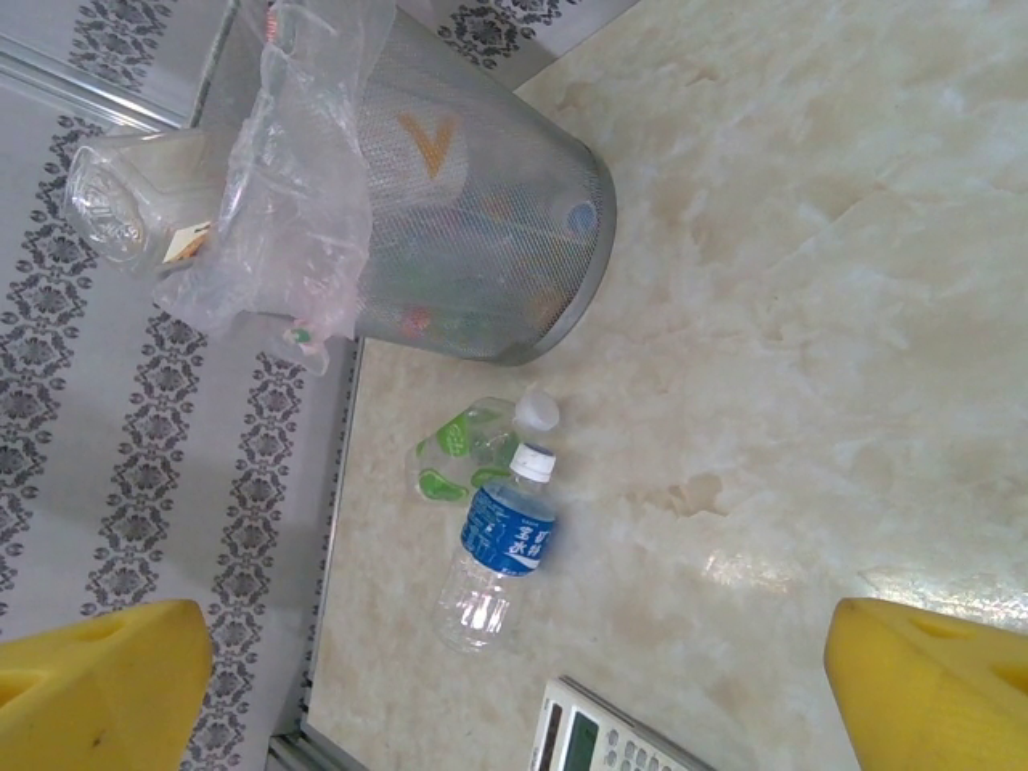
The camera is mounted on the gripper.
(1) How long is the bottle at pixel (505, 537) in actual size? Round it. Reply in plain English.
Solution: Along its longest axis, the bottle at pixel (505, 537) measures 0.17 meters.
(2) What does the bottle at pixel (505, 537) measure across? Round it. Reply in plain English.
Solution: The real-world width of the bottle at pixel (505, 537) is close to 0.06 meters.
